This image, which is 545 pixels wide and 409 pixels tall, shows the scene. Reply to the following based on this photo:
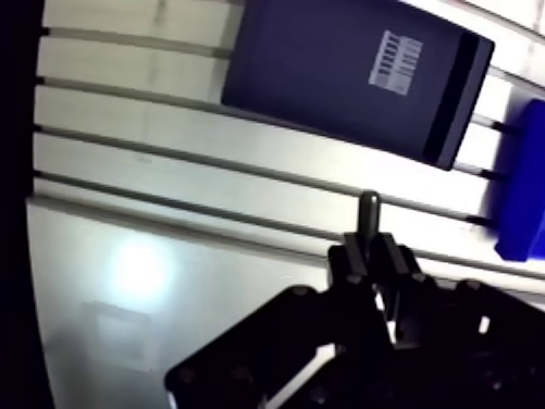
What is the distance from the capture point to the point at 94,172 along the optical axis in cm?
39.1

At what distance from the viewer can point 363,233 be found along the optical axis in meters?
0.172

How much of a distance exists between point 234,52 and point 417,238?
0.253 meters

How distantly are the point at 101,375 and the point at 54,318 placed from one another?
10.3cm

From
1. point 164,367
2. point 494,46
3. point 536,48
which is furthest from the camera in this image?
point 164,367

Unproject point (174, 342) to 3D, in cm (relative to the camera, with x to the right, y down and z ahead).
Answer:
(-11.4, 15.8, 45.6)

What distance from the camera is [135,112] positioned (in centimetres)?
36.7

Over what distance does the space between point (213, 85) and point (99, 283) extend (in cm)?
24.7

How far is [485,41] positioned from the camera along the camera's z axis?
30.2cm

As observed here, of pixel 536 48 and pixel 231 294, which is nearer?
pixel 536 48

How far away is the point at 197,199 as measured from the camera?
39.8cm

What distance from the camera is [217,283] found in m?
0.422

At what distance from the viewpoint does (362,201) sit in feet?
0.557

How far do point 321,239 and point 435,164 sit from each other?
13.5 cm

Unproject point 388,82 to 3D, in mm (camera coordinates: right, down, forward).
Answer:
(100, -107, 343)

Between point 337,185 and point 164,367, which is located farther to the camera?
point 164,367

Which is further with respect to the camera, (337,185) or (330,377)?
(337,185)

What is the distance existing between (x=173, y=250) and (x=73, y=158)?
14.0 centimetres

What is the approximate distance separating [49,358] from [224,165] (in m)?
0.369

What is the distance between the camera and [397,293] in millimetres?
138

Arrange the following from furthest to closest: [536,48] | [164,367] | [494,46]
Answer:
[164,367]
[536,48]
[494,46]

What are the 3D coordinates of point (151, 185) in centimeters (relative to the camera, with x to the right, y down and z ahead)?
(-11.7, -1.9, 39.5)

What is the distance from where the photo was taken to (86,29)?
0.337 meters
